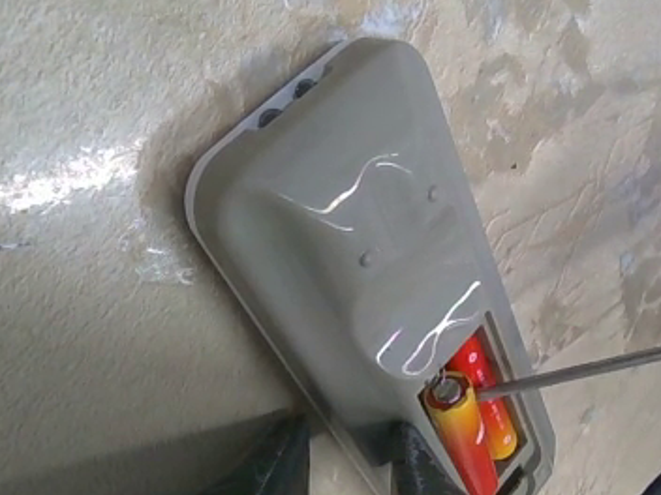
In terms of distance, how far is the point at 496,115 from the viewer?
166 mm

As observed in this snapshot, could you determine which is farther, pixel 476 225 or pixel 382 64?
pixel 476 225

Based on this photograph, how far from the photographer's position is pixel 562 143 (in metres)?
0.19

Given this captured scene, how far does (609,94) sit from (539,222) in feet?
0.13

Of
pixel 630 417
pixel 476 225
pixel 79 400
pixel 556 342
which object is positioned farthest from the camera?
pixel 630 417

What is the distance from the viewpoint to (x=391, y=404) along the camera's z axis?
139 mm

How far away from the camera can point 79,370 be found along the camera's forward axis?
4.56 inches

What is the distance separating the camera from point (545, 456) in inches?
7.14

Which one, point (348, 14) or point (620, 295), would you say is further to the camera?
point (620, 295)

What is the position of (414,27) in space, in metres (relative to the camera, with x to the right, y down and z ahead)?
(0.016, -0.042, 0.143)

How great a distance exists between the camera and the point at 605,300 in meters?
0.22

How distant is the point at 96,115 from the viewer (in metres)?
0.11

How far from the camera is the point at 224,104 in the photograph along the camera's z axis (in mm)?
121

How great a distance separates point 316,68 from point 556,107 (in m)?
0.08

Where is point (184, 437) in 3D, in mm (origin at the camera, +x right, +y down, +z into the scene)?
(-26, 35, 132)

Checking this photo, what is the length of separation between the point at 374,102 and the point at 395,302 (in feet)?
0.12

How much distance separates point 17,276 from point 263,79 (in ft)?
0.16

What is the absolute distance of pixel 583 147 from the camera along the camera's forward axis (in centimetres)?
19.2

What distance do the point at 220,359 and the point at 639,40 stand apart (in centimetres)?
14.3

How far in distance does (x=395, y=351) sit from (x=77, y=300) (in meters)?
0.06

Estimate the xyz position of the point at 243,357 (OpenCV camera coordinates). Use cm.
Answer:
(-1.6, 2.0, 13.6)

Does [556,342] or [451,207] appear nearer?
[451,207]

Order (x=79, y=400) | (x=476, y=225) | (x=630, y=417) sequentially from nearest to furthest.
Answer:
(x=79, y=400)
(x=476, y=225)
(x=630, y=417)
